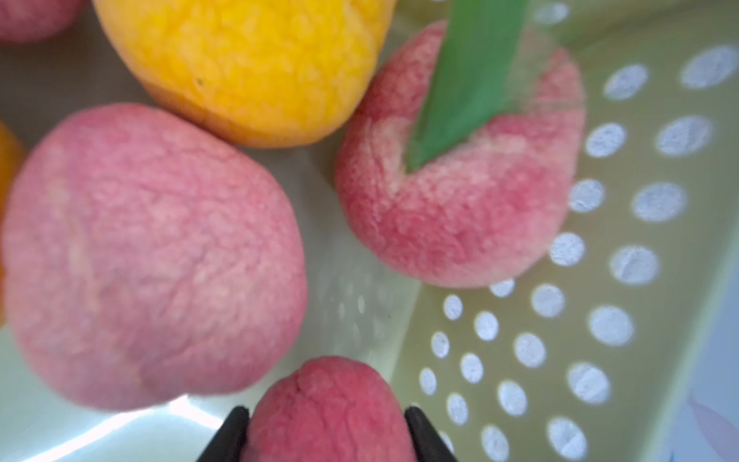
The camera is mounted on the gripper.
* **farther object (the peach seen at x=327, y=450 | point x=567, y=368):** point x=567, y=368
* **farther object (point x=362, y=426 | point x=535, y=295):** point x=535, y=295
* **farther object (point x=324, y=349 | point x=632, y=359):** point x=324, y=349
* **depth at point x=700, y=194:** 3.2 inches
* **measured depth of the basket seen at x=630, y=255:** 3.4 inches
* **point x=645, y=85 range from camera:** 3.6 inches
